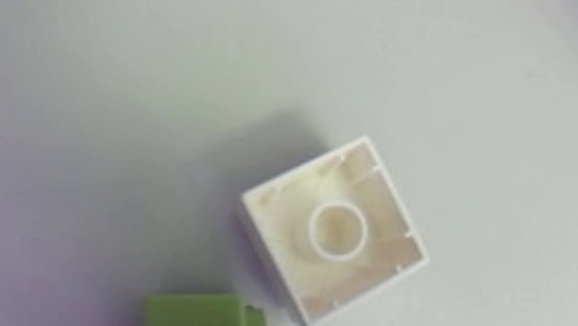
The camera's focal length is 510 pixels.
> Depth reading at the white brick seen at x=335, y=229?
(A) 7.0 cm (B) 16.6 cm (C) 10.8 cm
(C) 10.8 cm
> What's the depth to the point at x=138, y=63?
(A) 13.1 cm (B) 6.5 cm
(A) 13.1 cm
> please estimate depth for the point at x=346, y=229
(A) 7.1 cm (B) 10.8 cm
(B) 10.8 cm
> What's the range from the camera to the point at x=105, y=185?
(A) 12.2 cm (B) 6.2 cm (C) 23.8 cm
(A) 12.2 cm
